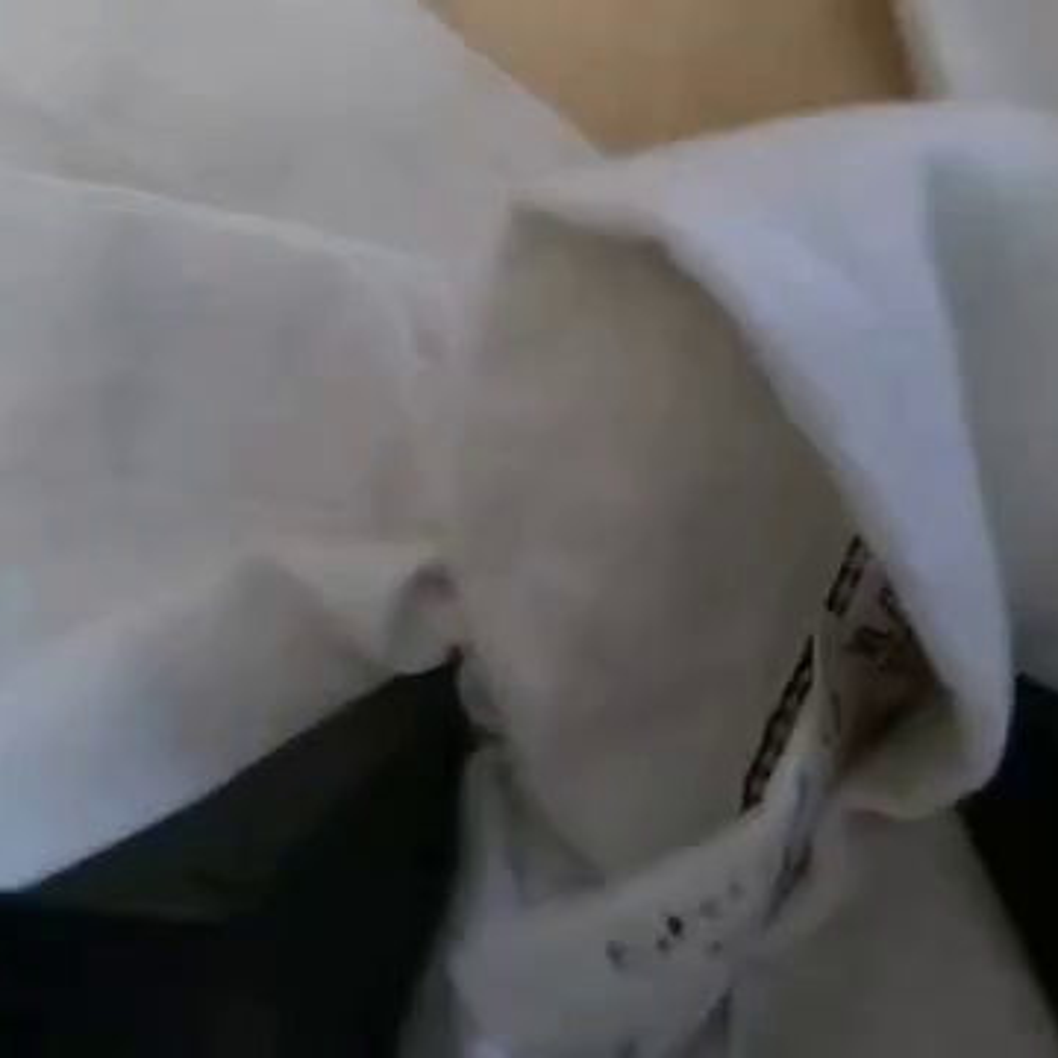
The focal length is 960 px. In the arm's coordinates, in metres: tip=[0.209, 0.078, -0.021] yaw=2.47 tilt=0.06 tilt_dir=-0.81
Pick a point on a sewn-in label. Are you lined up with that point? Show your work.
Sewn-in label: pixel (797, 721)
Spot straight below the gripper: (710, 694)
Error right in the image ≈ 0.007 m
Error up in the image ≈ 0.011 m, after correcting for the viewing angle (in raw pixels, the point is below the landing spot)
Image right, in the arm's axes = (cos(yaw), sin(yaw)) = (cos(2.47), sin(2.47)) = (-0.783, 0.622)
Image up, in the arm's axes = (-sin(yaw), cos(yaw)) = (-0.622, -0.783)
Move = error right * image right + error up * image up = 0.007 * (-0.783, 0.622) + 0.011 * (-0.622, -0.783) = (-0.012, -0.004) m
New position = tip + move = (0.209, 0.078) + (-0.012, -0.004) = (0.197, 0.074) m
Distance to move = sqrt((-0.012)^2 + (-0.004)^2) = 0.013 m
Lined up (within 0.02 m)? 0.013 < 0.02, so yes
